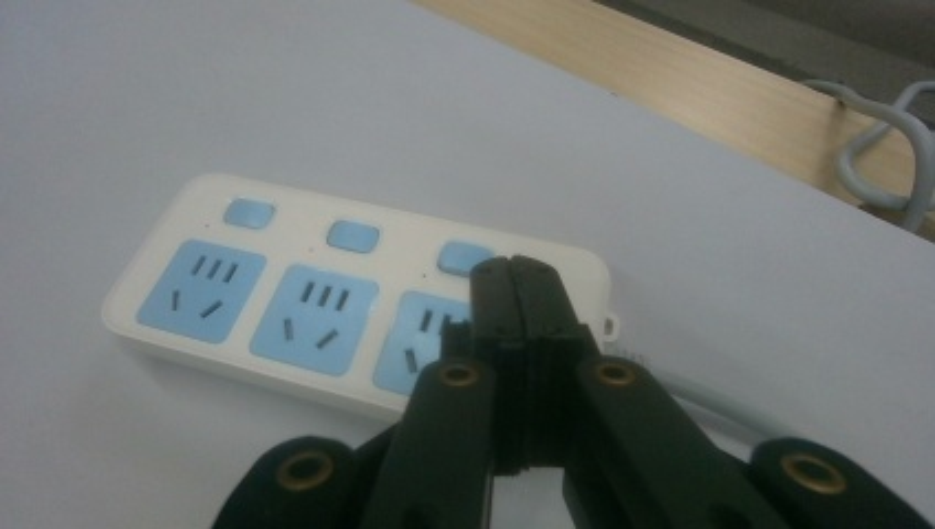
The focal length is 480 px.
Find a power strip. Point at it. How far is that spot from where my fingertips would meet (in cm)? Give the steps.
Where the fingertips would meet: at (504, 292), depth ≈ 11.2 cm
Power strip: at (289, 289), depth ≈ 16.4 cm
Forward = object depth - fingertip depth = 16.4 - 11.2 = 5.2 cm
Right of the fingertips ≈ -6.9 cm
Down from the fingertips ≈ 0.2 cm
Straight-line distance = sqrt(forward^2 + right^2 + down^2) = sqrt(5.2^2 + (-6.9)^2 + 0.2^2) = 8.6 cm
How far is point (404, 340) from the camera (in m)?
0.155
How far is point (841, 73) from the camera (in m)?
1.287
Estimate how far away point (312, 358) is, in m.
0.152
